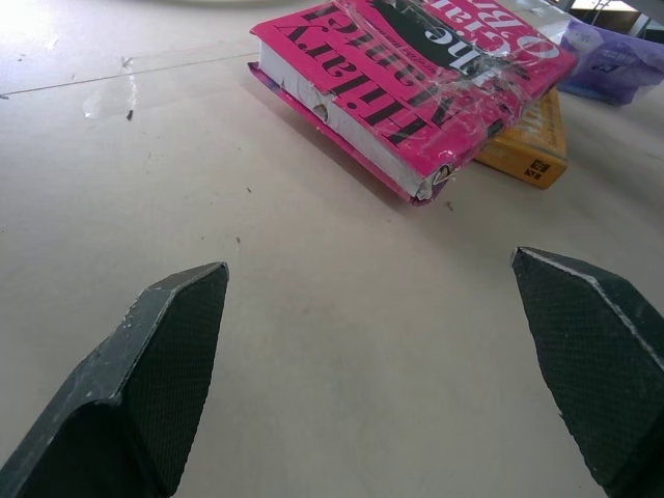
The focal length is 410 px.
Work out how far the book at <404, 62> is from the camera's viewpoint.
The book at <404, 62> sits about 0.245 m away.
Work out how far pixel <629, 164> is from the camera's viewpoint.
Pixel <629, 164> sits about 0.351 m away.
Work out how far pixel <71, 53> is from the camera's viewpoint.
Pixel <71, 53> sits about 0.253 m away.
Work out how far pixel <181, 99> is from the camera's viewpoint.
Pixel <181, 99> sits about 0.249 m away.
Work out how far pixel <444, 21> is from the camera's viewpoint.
Pixel <444, 21> sits about 0.276 m away.
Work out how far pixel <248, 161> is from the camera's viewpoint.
Pixel <248, 161> sits about 0.229 m away.
